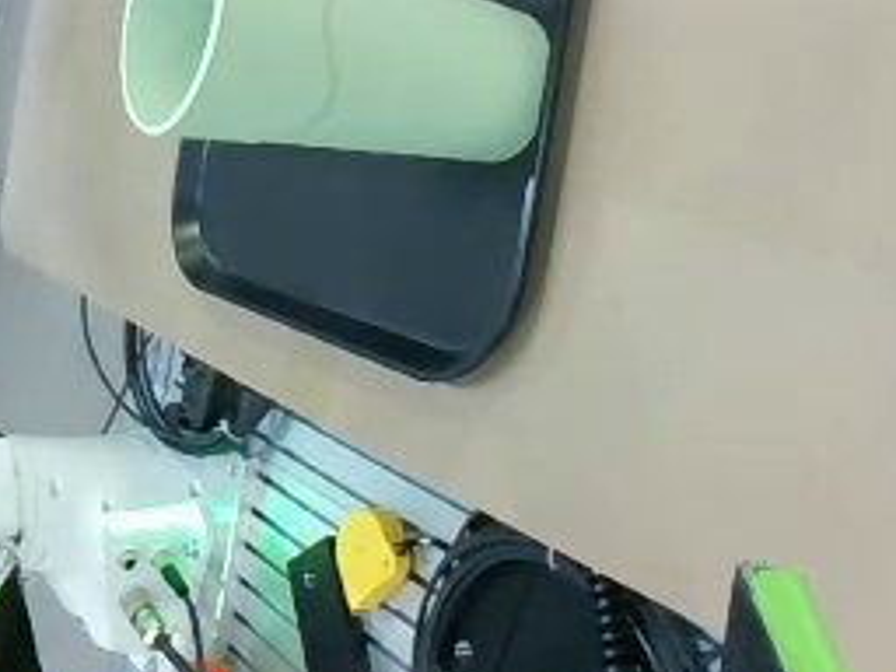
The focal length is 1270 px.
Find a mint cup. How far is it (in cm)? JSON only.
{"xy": [267, 36], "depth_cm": 42.9}
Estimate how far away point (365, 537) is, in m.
0.820
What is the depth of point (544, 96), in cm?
50.5
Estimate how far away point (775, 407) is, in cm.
40.4
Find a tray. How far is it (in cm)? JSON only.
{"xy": [400, 257], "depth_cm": 59.2}
